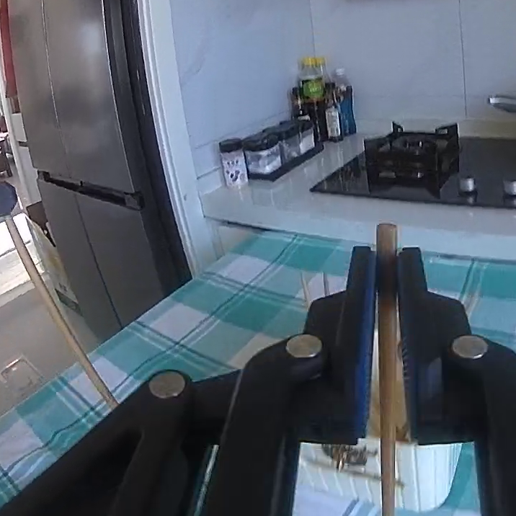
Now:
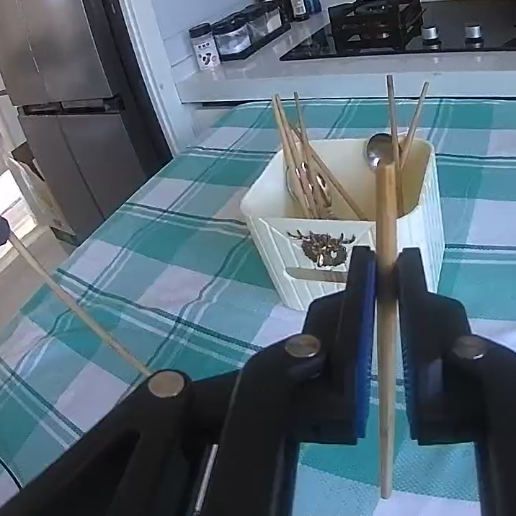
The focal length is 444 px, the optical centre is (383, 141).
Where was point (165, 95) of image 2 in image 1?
[188, 207]
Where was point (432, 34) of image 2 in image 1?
[469, 185]
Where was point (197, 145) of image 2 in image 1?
[216, 272]
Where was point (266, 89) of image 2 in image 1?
[293, 221]
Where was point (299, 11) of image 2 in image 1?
[334, 132]
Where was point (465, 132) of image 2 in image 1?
[495, 303]
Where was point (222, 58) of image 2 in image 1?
[250, 176]
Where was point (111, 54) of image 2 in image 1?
[136, 152]
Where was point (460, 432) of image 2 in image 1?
on the gripper
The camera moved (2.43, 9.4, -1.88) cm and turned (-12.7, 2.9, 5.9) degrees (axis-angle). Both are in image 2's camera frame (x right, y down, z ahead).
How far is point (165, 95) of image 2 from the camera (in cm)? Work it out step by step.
Same point in image 1: (188, 207)
Lens distortion: too large to triangulate
Depth ≈ 93.4 cm
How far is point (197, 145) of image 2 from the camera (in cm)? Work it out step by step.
Same point in image 1: (216, 272)
Lens distortion: too large to triangulate
Depth ≈ 78.7 cm
